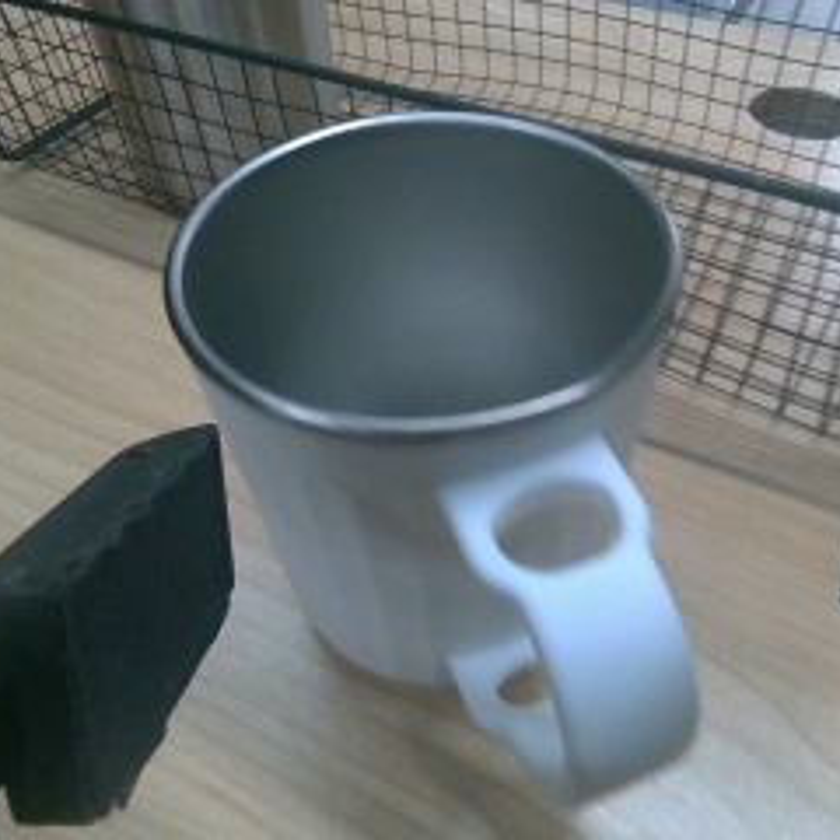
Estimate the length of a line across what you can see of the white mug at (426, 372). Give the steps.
Actual size ≈ 12.3 cm
Edge pixels: (418, 117), (436, 684)
Size in pixels = √((436 − 418)² + (684 − 117)²) = 567 px
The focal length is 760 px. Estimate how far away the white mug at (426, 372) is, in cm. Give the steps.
Distance from the camera = focal length × actual size / size in pixels = 760 × 12.3 / 567 = 16.5 cm
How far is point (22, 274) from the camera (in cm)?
28.6
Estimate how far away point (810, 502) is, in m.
0.214
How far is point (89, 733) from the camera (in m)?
0.063
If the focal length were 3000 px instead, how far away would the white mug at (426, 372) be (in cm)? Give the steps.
Distance from the camera = focal length × actual size / size in pixels = 3000 × 12.3 / 567 = 65.1 cm
